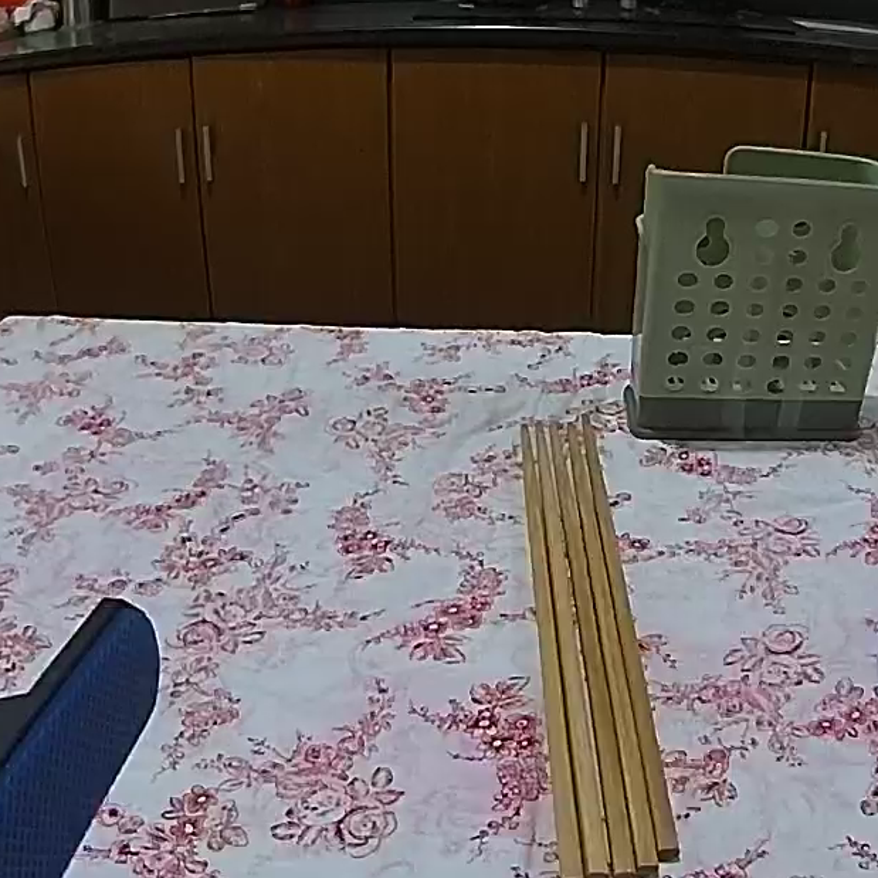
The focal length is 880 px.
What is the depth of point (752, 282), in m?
0.414
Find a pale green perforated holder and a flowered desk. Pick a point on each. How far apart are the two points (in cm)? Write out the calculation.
Pale green perforated holder: pixel (760, 309), depth: about 42.1 cm
Flowered desk: pixel (243, 508), depth: about 38.0 cm
Gap in the image plane: about 26.1 cm
Depth gap = 42.1 - 38.0 = 4.1 cm
Total distance = sqrt(gap in the image plane^2 + depth gap^2) = sqrt(26.1^2 + 4.1^2) = 26.4 cm
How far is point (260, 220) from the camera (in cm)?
157.7
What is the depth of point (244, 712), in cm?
27.0
